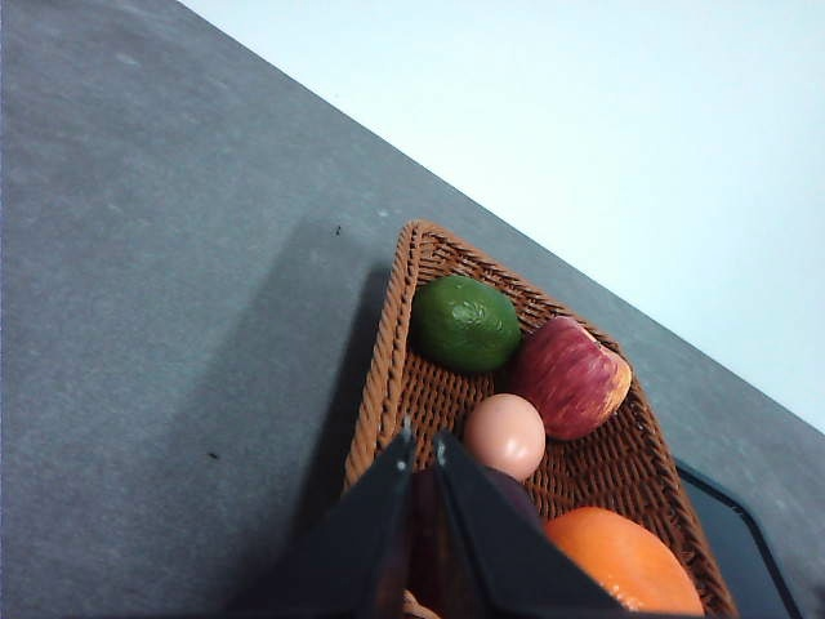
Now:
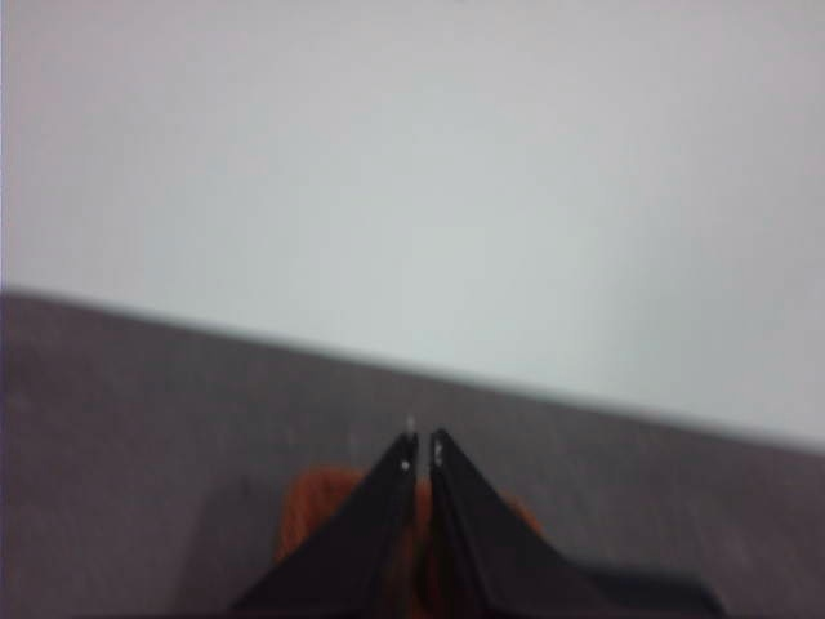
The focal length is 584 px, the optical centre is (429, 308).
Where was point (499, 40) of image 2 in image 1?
out of view
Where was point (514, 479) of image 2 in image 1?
hidden
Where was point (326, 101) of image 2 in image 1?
out of view
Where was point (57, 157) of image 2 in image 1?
out of view
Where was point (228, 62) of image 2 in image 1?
out of view
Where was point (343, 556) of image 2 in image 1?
on the gripper
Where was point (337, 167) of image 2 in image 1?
out of view
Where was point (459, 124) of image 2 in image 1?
out of view
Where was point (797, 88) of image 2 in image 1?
out of view
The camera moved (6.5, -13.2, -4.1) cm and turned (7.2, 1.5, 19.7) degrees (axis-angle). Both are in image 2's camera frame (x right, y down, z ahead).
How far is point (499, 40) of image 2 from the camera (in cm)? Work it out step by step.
Same point in image 1: out of view, so can't triangulate
Depth by eye ~ 67.3 cm
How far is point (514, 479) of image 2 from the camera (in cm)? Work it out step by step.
Same point in image 1: hidden, so can't triangulate
Depth by eye ~ 64.7 cm
